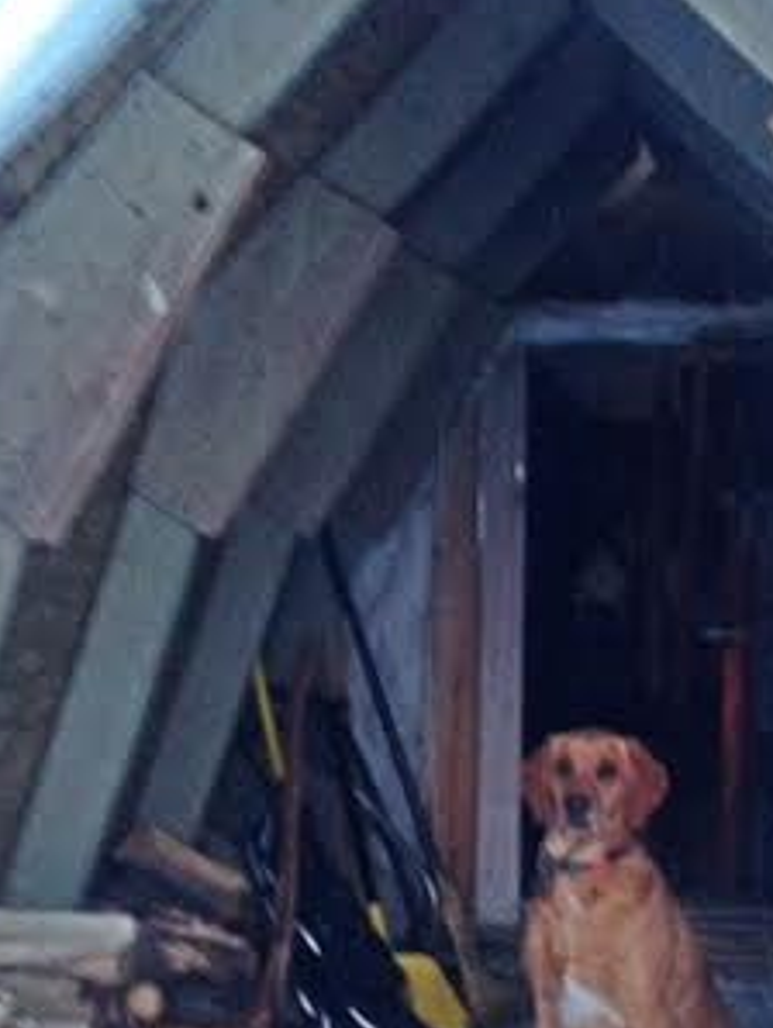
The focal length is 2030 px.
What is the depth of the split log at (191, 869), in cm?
530.5
